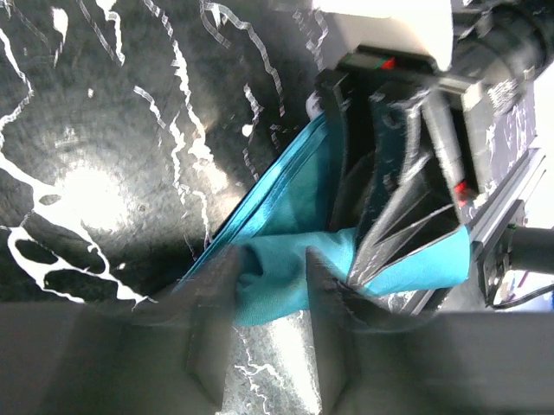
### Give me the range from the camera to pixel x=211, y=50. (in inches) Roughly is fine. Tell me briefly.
Maybe 6 inches.

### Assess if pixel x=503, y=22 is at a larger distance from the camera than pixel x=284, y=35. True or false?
False.

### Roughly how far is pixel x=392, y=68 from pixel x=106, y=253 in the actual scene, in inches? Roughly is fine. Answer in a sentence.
They're about 6 inches apart.

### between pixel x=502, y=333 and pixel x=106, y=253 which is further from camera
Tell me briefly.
Pixel x=106, y=253.

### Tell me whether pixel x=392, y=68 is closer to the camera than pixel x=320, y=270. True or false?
False.

